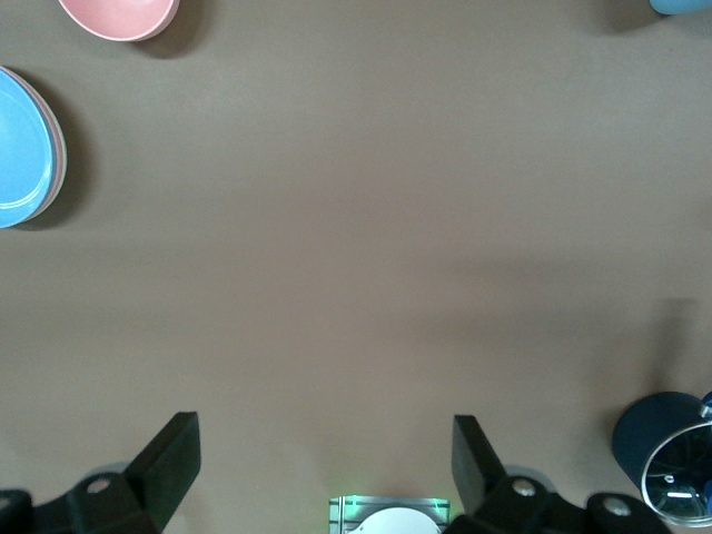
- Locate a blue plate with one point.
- x=23, y=146
